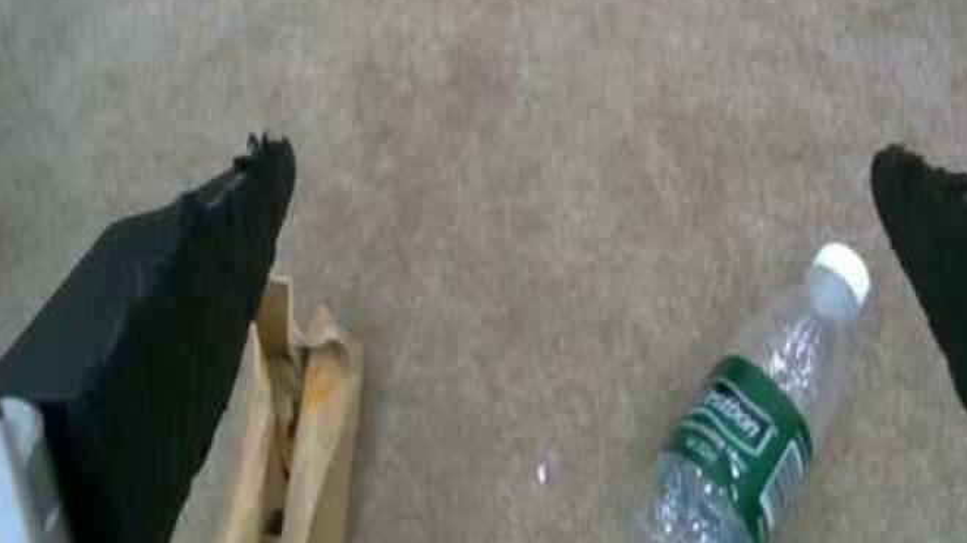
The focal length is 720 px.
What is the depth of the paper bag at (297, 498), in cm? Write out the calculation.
Real size ~ 5.8 cm
Edges: (233, 484), (347, 509)
Apparent size = sqrt((347 - 233)**2 + (509 - 484)**2) = 117 px
Distance from the camera = focal length * real size / apparent size = 720 * 5.8 / 117 = 35.7 cm
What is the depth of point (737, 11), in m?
0.543
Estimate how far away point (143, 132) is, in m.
0.505
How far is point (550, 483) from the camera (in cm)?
39.7
